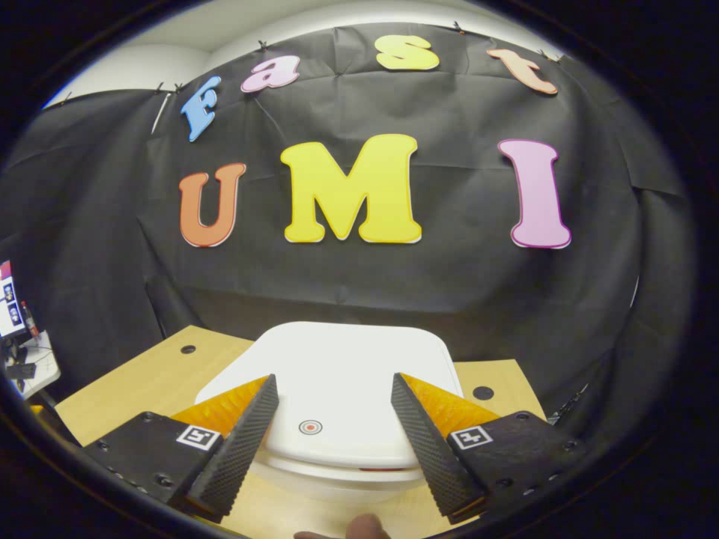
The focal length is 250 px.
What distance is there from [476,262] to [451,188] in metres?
0.199

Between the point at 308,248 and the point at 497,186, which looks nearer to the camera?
the point at 497,186

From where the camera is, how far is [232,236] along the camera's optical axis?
0.657 metres

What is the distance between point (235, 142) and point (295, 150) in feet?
0.821

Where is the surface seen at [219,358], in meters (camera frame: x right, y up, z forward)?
(-0.414, -0.301, 0.578)

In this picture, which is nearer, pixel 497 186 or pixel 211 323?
pixel 497 186

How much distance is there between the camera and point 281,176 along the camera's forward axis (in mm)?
589

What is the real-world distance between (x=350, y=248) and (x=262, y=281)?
294 mm

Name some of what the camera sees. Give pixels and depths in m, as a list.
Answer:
- wooden table (154, 379): 0.415 m
- white lid (335, 375): 0.179 m

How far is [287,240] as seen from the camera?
2.064 feet

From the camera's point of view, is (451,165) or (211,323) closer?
(451,165)

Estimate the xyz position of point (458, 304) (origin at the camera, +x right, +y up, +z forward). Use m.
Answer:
(0.242, -0.093, 0.537)

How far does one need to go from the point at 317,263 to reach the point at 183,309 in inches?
26.00

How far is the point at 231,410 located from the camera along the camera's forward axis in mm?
88

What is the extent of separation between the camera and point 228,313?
72.2cm

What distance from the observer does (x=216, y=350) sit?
61.3cm

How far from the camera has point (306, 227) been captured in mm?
607

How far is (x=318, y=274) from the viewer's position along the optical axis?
62.7 cm
